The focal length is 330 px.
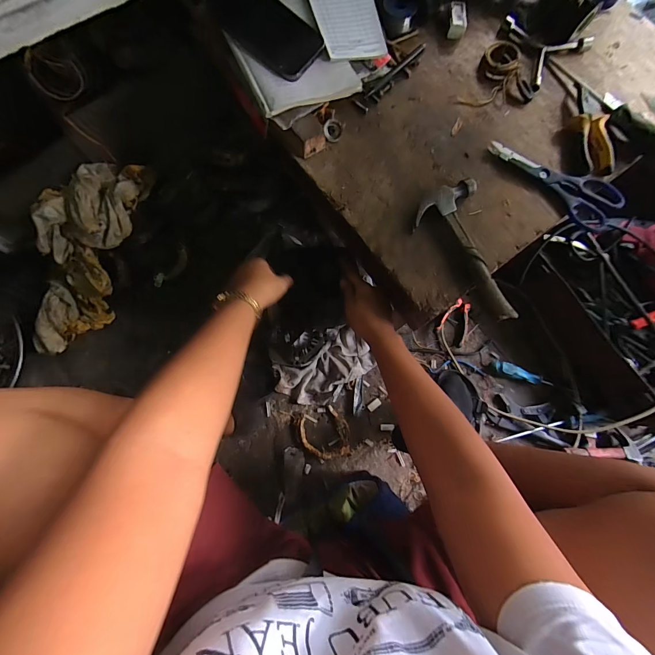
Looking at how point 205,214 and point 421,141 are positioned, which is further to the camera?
point 205,214

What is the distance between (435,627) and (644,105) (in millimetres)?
762

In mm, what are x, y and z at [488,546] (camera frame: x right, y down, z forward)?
(135, 184, 276)

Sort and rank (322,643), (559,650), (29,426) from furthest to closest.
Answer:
(29,426)
(322,643)
(559,650)

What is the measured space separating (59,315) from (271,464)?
0.550 meters

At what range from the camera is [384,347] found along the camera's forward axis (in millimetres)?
466

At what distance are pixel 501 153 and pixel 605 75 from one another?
241mm

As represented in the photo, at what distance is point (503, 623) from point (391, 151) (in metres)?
0.548

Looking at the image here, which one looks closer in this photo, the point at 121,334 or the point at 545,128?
the point at 545,128

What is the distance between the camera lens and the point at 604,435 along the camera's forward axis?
74.8 centimetres

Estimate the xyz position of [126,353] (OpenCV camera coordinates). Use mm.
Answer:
(-479, 61, 787)

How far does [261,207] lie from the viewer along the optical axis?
78.4cm

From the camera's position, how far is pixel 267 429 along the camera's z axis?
0.731 meters

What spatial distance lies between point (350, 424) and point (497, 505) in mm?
453

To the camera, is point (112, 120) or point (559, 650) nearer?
point (559, 650)

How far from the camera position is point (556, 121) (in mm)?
519

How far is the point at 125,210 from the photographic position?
0.657m

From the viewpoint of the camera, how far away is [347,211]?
1.575 ft

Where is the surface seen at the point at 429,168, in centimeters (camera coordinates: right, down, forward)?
(15.4, -24.0, 49.6)

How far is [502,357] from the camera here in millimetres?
782

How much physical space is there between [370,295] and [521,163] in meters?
0.298

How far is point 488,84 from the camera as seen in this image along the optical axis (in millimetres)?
529

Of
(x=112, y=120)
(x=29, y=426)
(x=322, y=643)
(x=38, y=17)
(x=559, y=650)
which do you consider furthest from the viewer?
(x=112, y=120)
